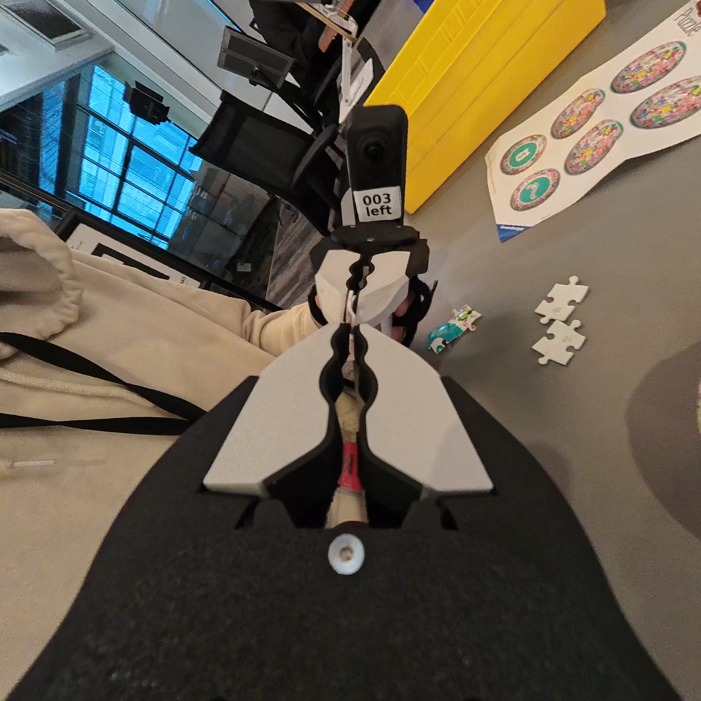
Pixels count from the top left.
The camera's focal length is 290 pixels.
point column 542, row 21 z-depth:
299 mm.
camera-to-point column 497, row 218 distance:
322 mm.
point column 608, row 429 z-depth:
189 mm.
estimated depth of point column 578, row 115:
286 mm.
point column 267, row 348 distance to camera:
443 mm.
